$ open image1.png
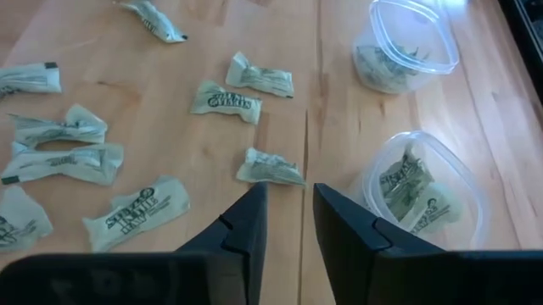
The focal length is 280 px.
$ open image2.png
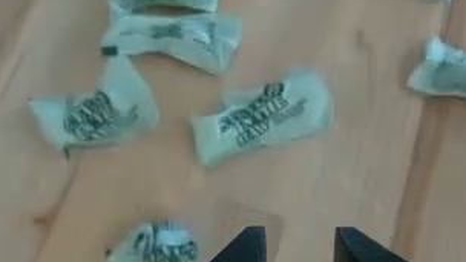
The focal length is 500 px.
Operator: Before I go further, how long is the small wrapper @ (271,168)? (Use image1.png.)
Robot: approx. 1.8 inches
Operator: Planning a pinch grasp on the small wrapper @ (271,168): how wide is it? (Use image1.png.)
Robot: approx. 0.8 inches
